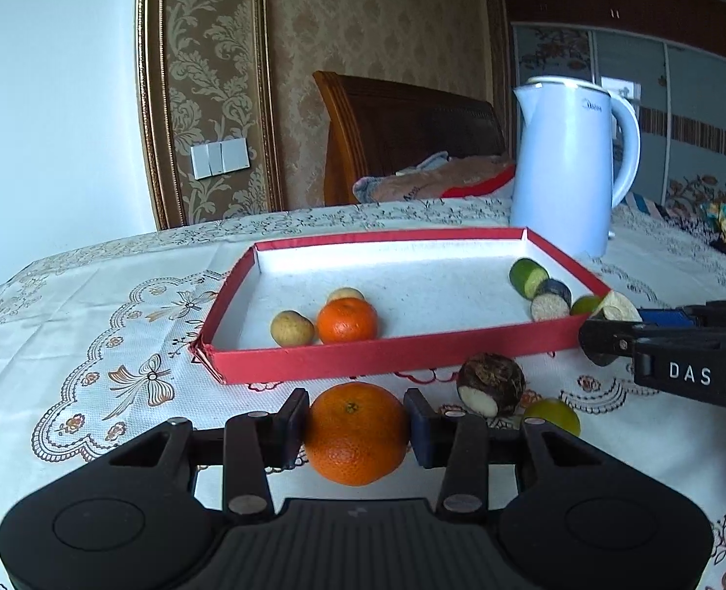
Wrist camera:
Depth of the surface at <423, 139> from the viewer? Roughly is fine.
The depth is 1.56 m.
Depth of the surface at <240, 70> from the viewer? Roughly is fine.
The depth is 0.86 m.
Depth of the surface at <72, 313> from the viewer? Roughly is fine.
The depth is 0.33 m.
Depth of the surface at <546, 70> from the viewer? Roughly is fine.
The depth is 2.77 m.
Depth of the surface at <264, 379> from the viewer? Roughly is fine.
The depth is 0.23 m.
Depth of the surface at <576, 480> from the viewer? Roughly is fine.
The depth is 0.06 m.
